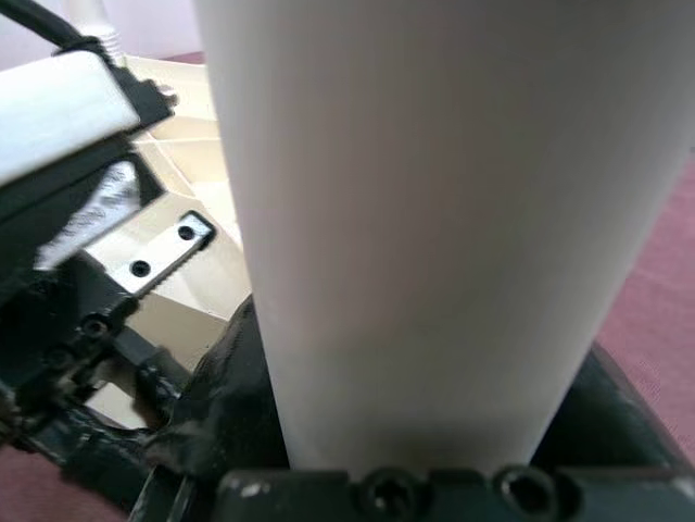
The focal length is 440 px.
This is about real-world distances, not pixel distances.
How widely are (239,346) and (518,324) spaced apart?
0.134ft

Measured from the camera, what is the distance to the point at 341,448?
0.207 feet

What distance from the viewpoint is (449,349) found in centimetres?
6.3

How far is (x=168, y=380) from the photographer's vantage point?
13.3cm

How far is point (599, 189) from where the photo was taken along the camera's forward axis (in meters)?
0.05

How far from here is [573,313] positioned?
0.205 ft

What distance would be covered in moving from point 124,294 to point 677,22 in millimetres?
128

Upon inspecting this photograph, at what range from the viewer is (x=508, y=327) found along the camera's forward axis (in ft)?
0.20

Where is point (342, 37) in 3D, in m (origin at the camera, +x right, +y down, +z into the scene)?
(-0.001, -0.022, 0.043)

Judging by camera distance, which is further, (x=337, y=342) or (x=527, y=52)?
(x=337, y=342)

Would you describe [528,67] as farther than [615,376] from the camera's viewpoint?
No

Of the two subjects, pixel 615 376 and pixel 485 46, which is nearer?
pixel 485 46

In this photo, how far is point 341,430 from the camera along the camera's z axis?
0.06 meters

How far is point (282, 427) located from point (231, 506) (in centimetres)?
1.2

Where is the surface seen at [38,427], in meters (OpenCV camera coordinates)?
(-0.082, 0.045, 0.116)

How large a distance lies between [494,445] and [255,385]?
36 millimetres

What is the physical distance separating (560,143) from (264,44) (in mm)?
33

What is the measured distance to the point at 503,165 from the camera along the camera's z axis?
4.8 cm

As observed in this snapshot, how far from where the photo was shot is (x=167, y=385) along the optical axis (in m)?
0.13

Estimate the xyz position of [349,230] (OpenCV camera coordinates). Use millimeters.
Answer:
(0, -3, 55)
